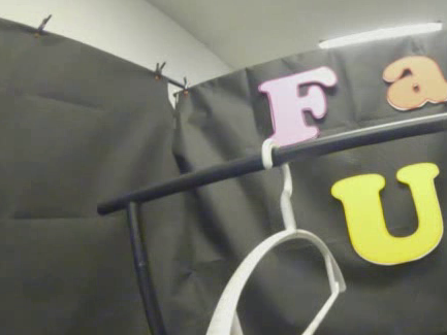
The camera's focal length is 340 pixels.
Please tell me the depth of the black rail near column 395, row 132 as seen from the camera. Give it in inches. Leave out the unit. 10.2
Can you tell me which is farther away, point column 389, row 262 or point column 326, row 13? point column 326, row 13
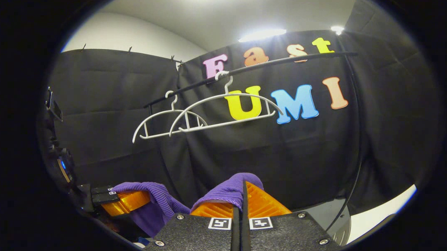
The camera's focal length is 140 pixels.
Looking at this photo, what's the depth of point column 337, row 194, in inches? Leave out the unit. 29.6
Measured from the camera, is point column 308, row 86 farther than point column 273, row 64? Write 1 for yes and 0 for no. 1
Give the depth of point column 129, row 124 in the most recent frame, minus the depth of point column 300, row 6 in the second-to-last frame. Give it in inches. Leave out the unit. -61.8
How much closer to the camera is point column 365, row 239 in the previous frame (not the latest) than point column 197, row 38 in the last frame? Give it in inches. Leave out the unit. 60.8
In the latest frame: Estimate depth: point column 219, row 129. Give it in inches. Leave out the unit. 45.1
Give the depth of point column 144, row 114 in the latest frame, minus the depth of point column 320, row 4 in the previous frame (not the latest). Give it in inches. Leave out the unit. -54.1
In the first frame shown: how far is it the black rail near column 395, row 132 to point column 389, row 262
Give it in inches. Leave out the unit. 27.2
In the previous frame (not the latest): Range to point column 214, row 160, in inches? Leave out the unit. 48.3
